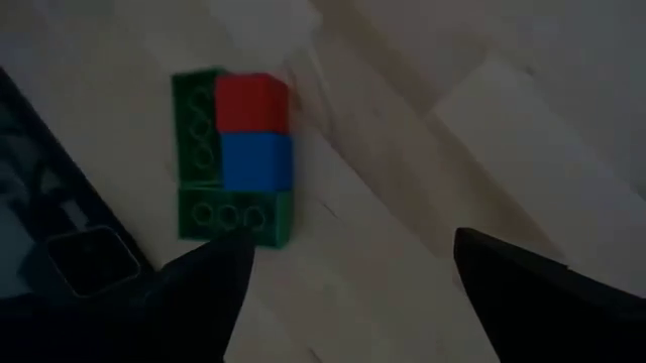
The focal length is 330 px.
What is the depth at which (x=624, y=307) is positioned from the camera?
2.29 inches

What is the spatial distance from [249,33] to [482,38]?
128 millimetres

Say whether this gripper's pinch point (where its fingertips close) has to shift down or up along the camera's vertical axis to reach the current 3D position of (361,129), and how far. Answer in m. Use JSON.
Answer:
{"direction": "up", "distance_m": 0.048}

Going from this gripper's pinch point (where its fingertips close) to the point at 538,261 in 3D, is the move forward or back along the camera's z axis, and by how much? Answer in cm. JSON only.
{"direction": "back", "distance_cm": 3.1}

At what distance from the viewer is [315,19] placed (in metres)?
0.182

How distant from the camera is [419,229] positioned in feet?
0.580

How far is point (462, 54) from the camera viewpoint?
16.4 cm

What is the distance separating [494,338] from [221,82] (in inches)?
6.14

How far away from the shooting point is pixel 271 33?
0.189 metres

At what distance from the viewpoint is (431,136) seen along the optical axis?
0.172 m

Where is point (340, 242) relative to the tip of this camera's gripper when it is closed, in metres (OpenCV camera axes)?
(-0.002, 0.016, 0.079)

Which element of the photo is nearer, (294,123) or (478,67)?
(478,67)

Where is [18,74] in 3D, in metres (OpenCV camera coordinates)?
(-0.228, -0.081, 0.241)

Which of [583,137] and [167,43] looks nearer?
[583,137]

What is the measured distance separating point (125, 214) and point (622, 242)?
0.946 feet

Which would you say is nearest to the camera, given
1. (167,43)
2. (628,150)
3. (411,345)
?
(628,150)

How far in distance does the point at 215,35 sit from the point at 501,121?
0.169m

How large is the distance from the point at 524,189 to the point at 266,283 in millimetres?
153

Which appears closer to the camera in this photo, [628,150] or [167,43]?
[628,150]

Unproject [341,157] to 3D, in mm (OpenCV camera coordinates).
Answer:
(9, -14, 185)

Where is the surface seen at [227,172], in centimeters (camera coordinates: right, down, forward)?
(-5.1, -0.5, 16.9)

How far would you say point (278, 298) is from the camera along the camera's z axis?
0.202 metres

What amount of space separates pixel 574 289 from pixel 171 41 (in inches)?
9.18

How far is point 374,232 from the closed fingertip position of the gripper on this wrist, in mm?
76

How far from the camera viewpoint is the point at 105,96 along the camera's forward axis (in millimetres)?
223

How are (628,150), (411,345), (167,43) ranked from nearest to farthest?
(628,150) < (411,345) < (167,43)

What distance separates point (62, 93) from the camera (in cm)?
23.3
